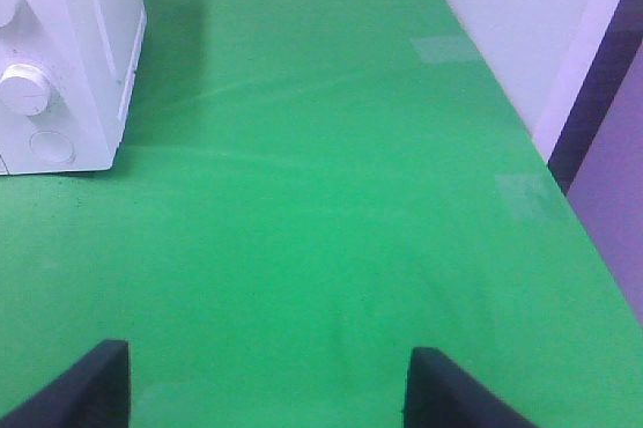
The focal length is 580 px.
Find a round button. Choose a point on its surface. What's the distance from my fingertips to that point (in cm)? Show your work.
Where the fingertips would meet: at (274, 383), depth ≈ 12.0 cm
Round button: at (53, 147), depth ≈ 49.8 cm
Ahead = object depth - fingertip depth = 49.8 - 12.0 = 37.8 cm
Right of the fingertips ≈ -18.9 cm
Down from the fingertips ≈ -10.4 cm
Straight-line distance = √(ahead² + right² + down²) = √(37.8² + (-18.9)² + (-10.4)²) = 43.5 cm
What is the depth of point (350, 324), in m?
0.43
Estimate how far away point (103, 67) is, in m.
0.50
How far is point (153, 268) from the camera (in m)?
0.47
